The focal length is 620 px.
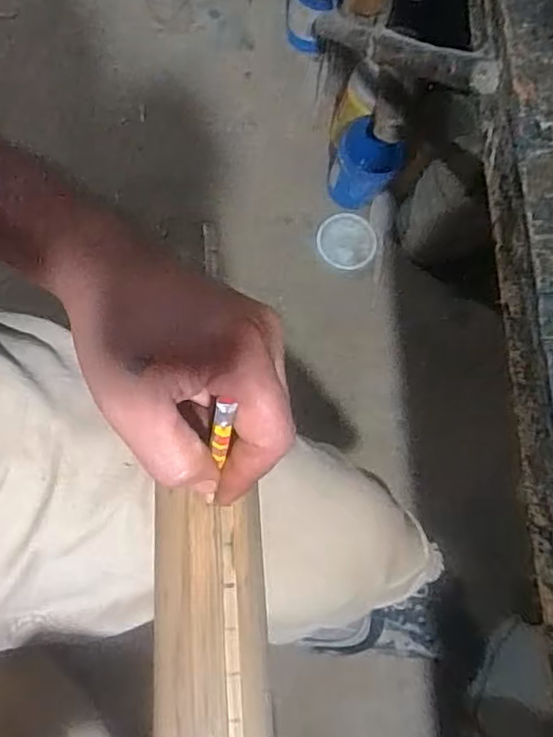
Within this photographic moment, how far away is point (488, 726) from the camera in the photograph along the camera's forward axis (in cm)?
76.4

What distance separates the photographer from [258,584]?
0.303 m

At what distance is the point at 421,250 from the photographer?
0.932m

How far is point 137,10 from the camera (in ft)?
3.278

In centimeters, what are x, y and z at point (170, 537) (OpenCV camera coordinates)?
(-5.2, 7.9, 29.5)

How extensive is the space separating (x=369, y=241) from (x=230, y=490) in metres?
0.718

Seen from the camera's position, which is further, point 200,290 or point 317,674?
point 317,674

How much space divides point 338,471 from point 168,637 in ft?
0.468

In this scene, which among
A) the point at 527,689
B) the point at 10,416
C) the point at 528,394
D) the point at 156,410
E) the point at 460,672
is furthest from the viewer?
the point at 460,672

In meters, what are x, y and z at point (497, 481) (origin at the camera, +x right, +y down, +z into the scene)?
(0.285, 0.145, 0.876)

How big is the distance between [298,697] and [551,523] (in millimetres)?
520

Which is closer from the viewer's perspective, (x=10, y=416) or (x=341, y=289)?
(x=10, y=416)

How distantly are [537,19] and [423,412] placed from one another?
606 millimetres

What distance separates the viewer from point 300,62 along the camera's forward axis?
0.974m

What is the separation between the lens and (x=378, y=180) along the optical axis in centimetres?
88.6

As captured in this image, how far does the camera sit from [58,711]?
422 mm

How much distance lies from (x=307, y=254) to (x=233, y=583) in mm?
703

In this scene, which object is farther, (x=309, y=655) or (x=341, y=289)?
(x=341, y=289)

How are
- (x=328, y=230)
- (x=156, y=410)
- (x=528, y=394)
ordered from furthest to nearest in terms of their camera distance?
(x=328, y=230)
(x=528, y=394)
(x=156, y=410)

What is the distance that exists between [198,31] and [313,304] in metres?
0.510

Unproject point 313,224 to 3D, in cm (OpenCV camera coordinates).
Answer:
(5.1, -22.0, 93.4)

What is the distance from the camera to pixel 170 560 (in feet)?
0.960

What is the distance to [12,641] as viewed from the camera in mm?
404
